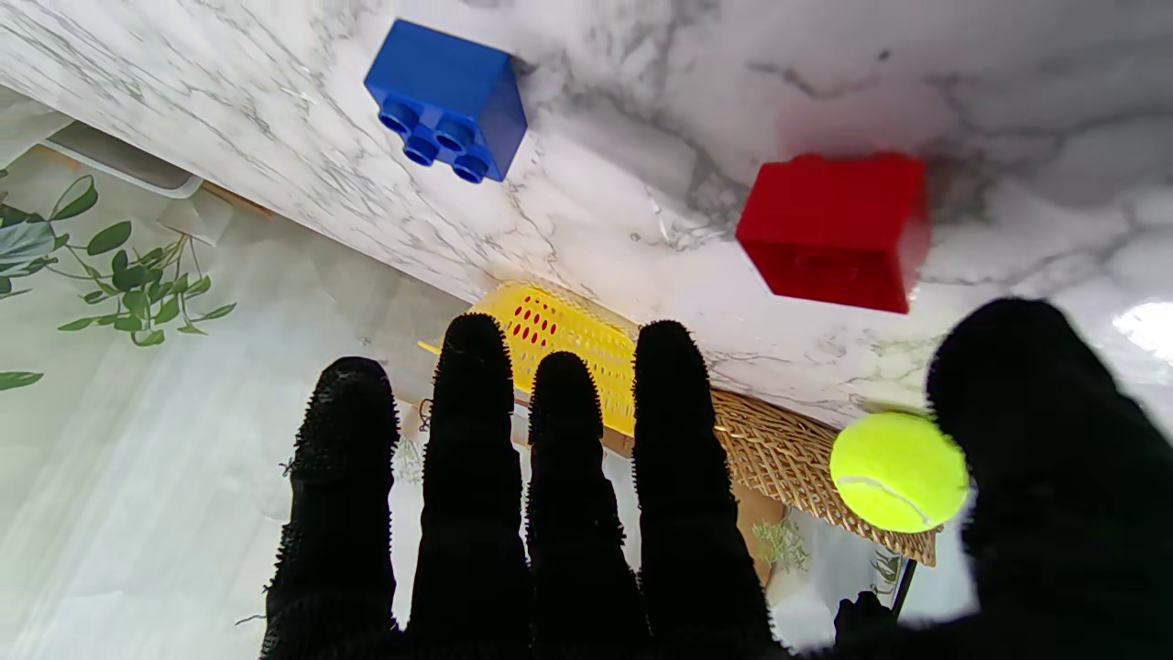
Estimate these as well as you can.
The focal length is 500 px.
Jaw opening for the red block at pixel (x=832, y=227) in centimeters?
3.9
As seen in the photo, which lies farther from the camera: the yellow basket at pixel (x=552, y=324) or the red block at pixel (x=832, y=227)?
yellow basket
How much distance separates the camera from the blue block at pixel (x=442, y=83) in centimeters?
11.9
